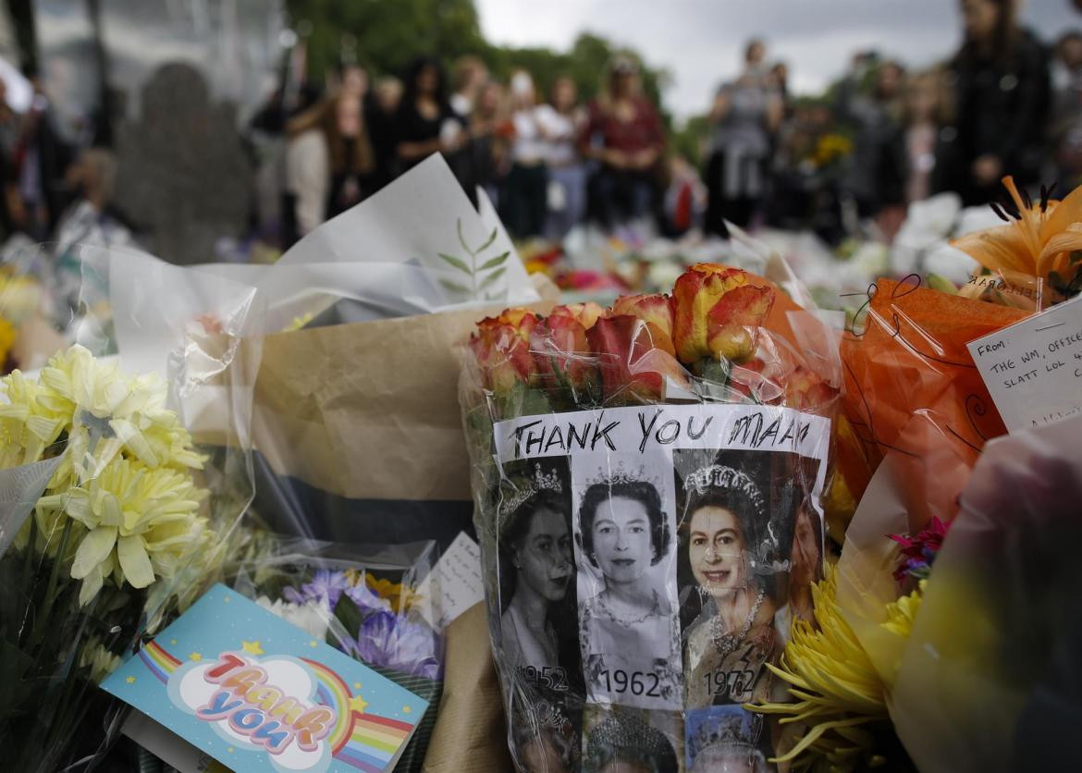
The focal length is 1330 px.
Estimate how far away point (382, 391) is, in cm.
103.0
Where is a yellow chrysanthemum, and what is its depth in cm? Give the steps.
Pixel: (131, 523)
Edges: (75, 554), (202, 496)
Size in the image = sqrt((202 - 75)^2 + (554 - 496)^2) = 140 px
True size ≈ 9.3 cm
Depth = focal length * true size / size in the image = 1330 * 9.3 / 140 = 88.4 cm
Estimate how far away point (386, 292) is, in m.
1.155
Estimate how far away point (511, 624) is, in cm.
89.3
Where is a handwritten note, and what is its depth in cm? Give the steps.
Pixel: (453, 582)
Edges: (436, 627), (470, 538)
Size in the image = sqrt((470 - 436)^2 + (627 - 538)^2) = 95 px
True size ≈ 7.3 cm
Depth = focal length * true size / size in the image = 1330 * 7.3 / 95 = 102.2 cm
